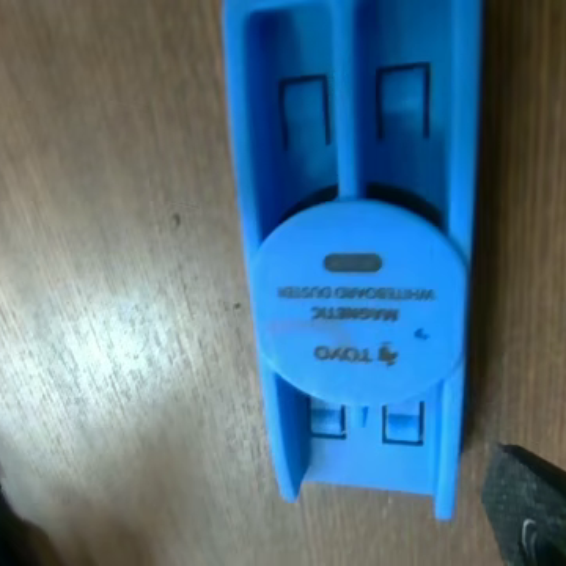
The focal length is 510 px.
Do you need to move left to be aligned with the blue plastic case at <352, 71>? No
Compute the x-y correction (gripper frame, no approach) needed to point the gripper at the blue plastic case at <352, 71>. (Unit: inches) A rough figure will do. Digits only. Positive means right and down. [1, -3]
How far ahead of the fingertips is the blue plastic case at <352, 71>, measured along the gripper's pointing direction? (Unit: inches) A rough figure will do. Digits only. 2
